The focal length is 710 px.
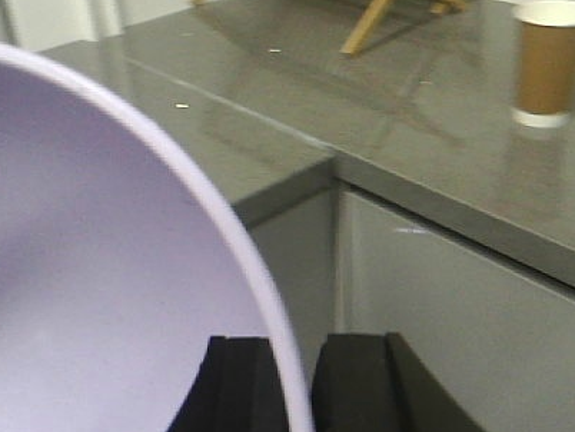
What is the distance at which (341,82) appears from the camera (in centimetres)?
100.1

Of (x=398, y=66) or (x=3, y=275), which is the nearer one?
(x=3, y=275)

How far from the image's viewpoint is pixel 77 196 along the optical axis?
5.89 inches

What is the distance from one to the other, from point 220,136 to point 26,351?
74.1cm

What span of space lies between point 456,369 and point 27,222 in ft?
2.458

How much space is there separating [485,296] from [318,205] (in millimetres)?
231

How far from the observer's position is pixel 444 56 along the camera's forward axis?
3.465 feet

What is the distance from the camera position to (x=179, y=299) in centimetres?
15.3

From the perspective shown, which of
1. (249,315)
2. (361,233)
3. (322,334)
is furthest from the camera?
(322,334)

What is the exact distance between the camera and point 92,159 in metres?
0.140

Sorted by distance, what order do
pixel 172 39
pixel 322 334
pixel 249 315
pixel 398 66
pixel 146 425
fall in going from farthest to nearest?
pixel 172 39
pixel 398 66
pixel 322 334
pixel 146 425
pixel 249 315

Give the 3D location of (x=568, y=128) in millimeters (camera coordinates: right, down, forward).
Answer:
(337, -106, 841)

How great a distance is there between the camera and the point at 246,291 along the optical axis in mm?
135

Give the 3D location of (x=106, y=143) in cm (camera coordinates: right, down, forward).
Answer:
(-3.4, -1.4, 13.4)

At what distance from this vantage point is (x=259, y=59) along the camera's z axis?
1097 millimetres

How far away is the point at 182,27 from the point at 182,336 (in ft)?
3.840

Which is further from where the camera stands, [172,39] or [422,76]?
[172,39]

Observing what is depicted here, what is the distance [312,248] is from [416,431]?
814mm

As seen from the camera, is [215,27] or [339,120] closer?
[339,120]

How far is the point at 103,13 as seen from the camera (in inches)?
49.13

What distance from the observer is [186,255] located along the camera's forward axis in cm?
14.5

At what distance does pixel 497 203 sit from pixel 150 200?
0.620 metres

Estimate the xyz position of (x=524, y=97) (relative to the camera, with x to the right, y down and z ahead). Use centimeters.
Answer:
(28.4, -14.2, 84.2)
